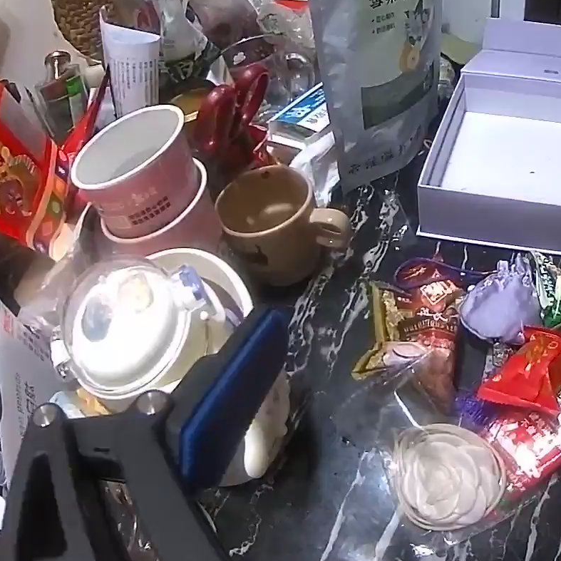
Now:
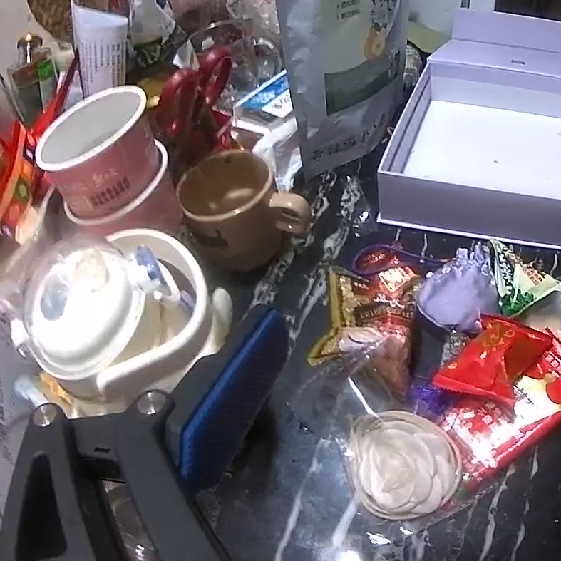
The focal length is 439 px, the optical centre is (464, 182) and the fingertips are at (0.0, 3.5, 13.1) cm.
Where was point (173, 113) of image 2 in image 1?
[211, 130]
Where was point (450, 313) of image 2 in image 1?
[493, 325]
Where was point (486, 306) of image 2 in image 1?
[528, 318]
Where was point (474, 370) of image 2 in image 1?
[518, 382]
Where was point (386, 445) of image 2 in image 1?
[431, 457]
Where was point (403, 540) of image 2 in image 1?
[446, 551]
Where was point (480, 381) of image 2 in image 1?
[525, 392]
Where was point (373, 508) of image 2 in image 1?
[417, 520]
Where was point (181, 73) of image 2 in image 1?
[218, 90]
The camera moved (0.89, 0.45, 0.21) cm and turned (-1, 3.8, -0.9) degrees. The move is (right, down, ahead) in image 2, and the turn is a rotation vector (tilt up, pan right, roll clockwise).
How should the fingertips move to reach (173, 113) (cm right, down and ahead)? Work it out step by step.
Match in image 1: (211, 130)
Lens distortion: too large to triangulate
Depth by eye ≈ 25.8 cm
Right of the camera ≈ -20.5 cm
Down from the camera ≈ -4.8 cm
From the fingertips = (right, down, depth) − fingertips = (-20.5, -4.8, 25.8) − (0.0, 3.5, 13.1) = (-20.5, -8.3, 12.7) cm
Between the fingers? no
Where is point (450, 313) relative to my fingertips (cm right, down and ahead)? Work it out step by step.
Match in image 1: (493, 325)
Lens distortion: too large to triangulate
Depth by eye ≈ 29.8 cm
Right of the camera ≈ -1.0 cm
Down from the camera ≈ 9.2 cm
From the fingertips = (right, down, depth) − fingertips = (-1.0, 9.2, 29.8) − (0.0, 3.5, 13.1) = (-1.0, 5.7, 16.7) cm
Between the fingers? no
